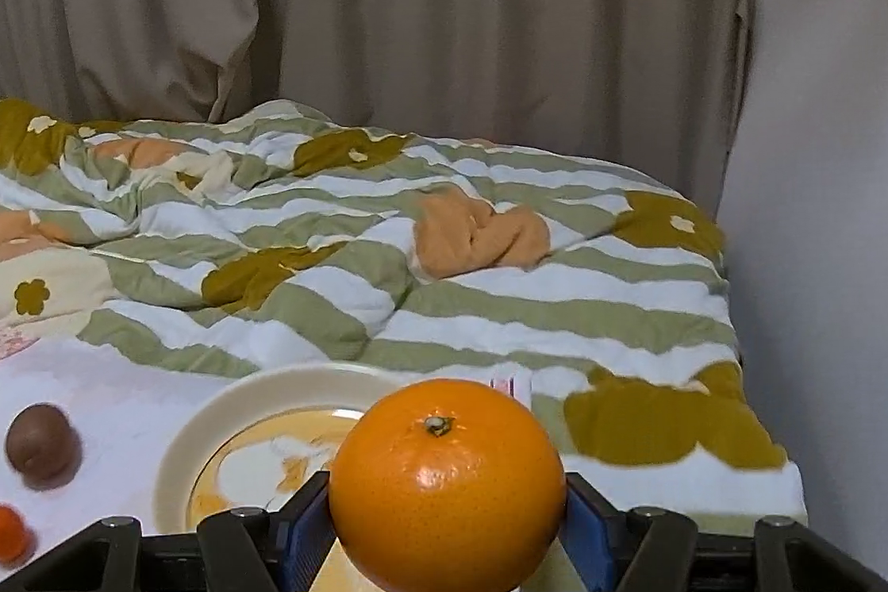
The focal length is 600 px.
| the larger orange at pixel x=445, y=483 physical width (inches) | 1.9 |
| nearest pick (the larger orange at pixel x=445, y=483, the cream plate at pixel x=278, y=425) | larger orange |
